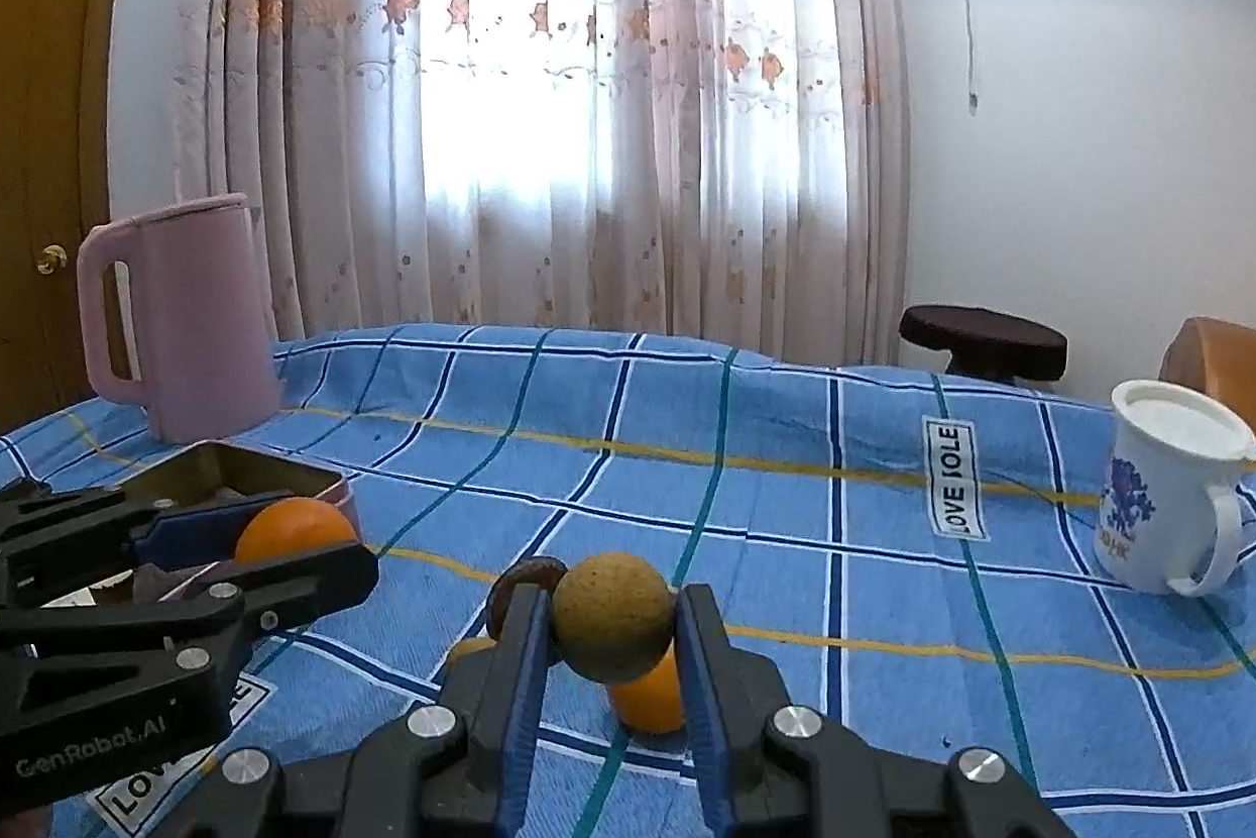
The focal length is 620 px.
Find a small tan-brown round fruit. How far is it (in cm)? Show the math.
Position in the image: (612, 602)
Edge pixels: (613, 552), (613, 684)
Size in the image = 684 - 552 = 132 px
True size ≈ 2.6 cm
Depth = focal length · true size / size in the image = 620 · 2.6 / 132 = 12.2 cm
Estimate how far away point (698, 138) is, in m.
1.482
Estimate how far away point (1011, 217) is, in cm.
189.0
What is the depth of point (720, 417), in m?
0.414
